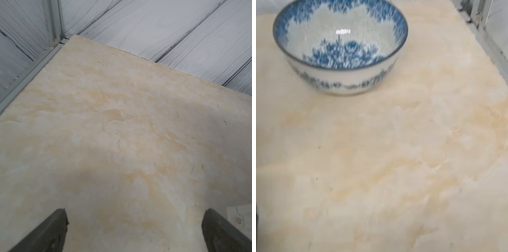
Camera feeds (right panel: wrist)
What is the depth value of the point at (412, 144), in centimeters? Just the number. 27.3
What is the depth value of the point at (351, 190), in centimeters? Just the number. 24.2
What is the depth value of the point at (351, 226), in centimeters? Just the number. 22.3
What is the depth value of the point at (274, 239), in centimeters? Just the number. 21.6
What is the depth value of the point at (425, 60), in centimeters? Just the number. 34.9
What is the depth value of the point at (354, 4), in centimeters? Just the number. 33.5
